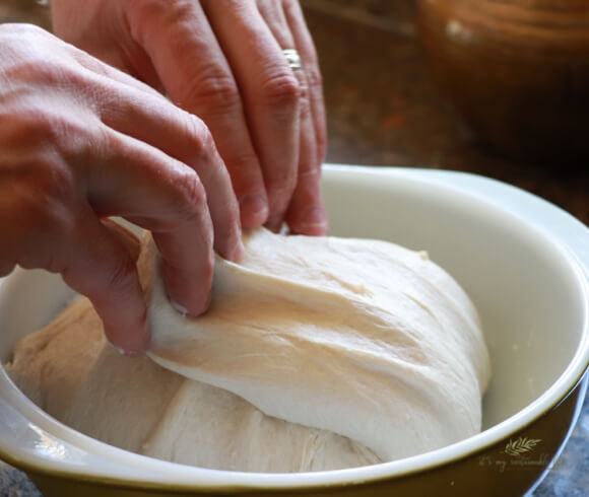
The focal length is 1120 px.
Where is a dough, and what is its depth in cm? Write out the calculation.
Location: (275, 363)
Edge pixels: (19, 383), (482, 343)
Span in the image = √((482 − 19)² + (383 − 343)²) = 465 px
True span ≈ 20.0 cm
Distance from the camera = focal length × true span / span in the image = 1120 × 20.0 / 465 = 48.2 cm
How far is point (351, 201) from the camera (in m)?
0.626
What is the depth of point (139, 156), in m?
0.404
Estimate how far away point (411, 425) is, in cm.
46.5
